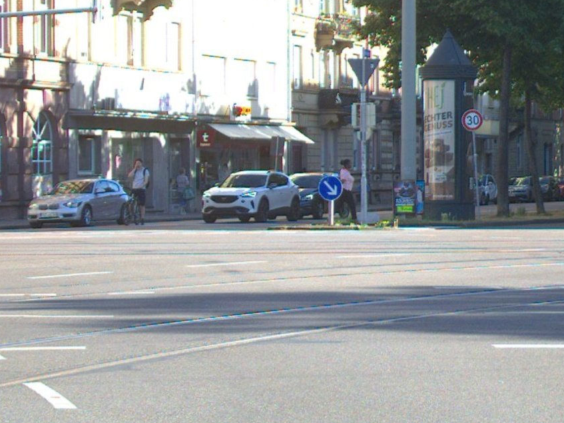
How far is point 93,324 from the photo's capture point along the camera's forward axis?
18.9 m

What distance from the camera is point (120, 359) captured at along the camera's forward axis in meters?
15.7

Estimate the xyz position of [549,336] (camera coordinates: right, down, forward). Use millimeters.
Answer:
(2093, 971, 17762)

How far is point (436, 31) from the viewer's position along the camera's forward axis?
69594mm

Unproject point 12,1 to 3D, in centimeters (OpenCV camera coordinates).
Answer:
(-847, -655, 7235)

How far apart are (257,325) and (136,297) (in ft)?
12.1

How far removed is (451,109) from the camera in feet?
213

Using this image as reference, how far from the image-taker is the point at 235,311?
20.4m

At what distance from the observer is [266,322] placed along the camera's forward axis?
1901 centimetres

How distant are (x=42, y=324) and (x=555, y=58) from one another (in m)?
56.7

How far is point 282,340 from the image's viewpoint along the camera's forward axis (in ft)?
57.3

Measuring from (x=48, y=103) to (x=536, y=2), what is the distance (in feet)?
54.2

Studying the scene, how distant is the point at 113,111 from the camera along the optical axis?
76.8m

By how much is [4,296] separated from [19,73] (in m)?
49.9

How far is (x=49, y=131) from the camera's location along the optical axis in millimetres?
74239

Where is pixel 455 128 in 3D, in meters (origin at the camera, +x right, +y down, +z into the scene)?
(4.94, -2.35, 65.03)

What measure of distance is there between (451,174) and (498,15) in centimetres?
550
